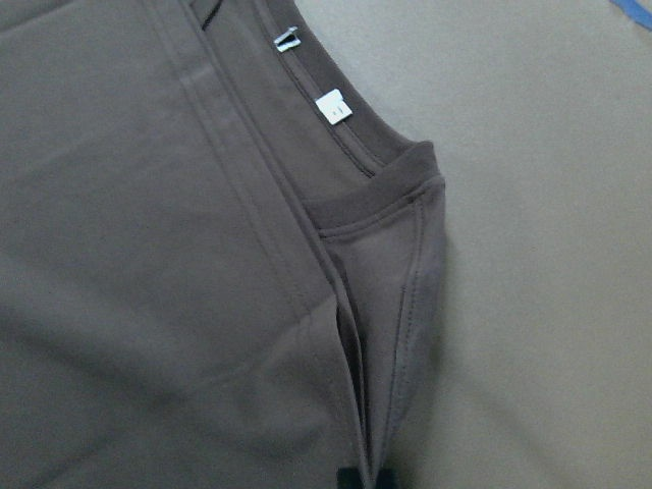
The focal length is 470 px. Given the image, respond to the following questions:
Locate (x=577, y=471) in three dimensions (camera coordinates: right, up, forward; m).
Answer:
(0.096, -0.087, 0.179)

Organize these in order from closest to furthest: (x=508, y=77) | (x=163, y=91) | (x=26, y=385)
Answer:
(x=26, y=385) → (x=508, y=77) → (x=163, y=91)

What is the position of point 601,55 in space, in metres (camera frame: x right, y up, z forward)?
(0.141, 0.097, 0.242)

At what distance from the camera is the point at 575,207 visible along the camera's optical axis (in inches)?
8.49

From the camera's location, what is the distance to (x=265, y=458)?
0.636ft

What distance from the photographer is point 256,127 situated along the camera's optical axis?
25.2 cm

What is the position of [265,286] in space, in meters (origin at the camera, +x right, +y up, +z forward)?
(-0.029, -0.020, 0.220)

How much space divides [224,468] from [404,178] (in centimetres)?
15.1

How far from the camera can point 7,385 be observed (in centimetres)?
21.9

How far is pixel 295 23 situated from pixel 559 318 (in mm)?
211

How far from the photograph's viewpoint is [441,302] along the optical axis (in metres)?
0.207

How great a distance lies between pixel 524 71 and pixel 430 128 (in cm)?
5.9

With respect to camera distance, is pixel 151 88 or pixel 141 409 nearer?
pixel 141 409

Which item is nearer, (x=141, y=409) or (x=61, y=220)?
(x=141, y=409)

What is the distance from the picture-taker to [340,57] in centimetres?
26.3

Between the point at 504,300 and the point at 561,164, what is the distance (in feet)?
0.241

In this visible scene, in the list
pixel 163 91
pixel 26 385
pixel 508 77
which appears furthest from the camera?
pixel 163 91

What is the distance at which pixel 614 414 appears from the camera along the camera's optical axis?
0.185 m

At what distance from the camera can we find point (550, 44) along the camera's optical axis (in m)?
0.248

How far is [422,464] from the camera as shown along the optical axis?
186 mm

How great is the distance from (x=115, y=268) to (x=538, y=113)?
0.734 ft

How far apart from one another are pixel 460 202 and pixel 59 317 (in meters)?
0.201
